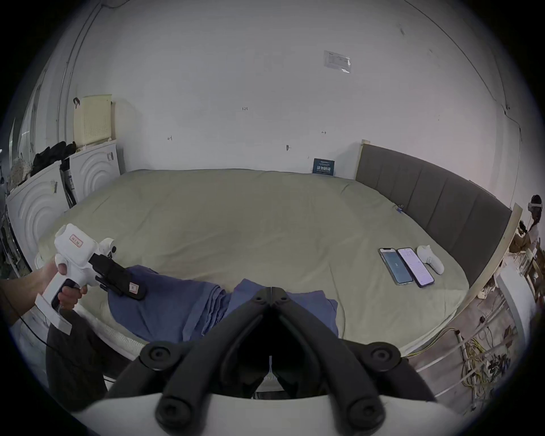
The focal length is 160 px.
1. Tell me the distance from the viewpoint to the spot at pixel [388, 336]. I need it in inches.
That's 8 inches.
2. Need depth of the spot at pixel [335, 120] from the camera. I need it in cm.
105 centimetres from the camera.
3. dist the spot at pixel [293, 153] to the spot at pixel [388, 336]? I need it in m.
Roughly 1.22 metres in a straight line.
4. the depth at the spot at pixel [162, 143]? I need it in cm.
Maybe 108 centimetres.
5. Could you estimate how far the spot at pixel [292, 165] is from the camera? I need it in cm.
Somewhere near 123 centimetres.
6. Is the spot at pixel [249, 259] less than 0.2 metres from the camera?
No
